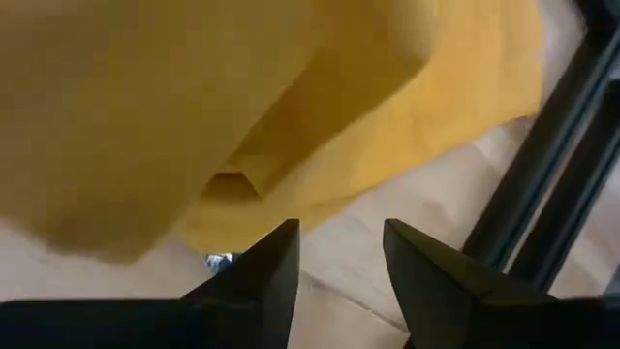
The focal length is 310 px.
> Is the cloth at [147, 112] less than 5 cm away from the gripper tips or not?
No.
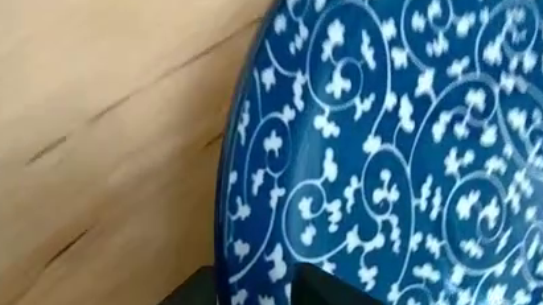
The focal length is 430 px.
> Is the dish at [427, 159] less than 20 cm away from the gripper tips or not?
Yes.
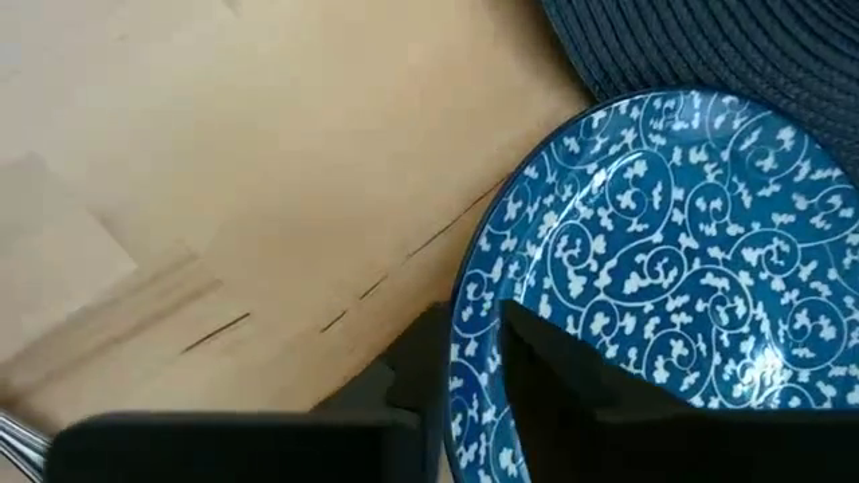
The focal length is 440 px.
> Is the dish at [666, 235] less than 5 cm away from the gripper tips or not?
No.
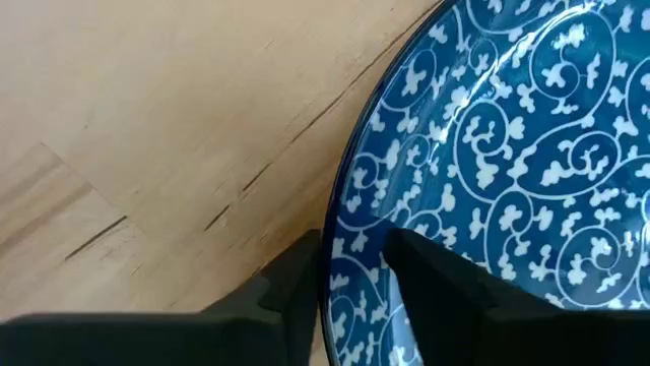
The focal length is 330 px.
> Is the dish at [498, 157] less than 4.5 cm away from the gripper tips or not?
No.
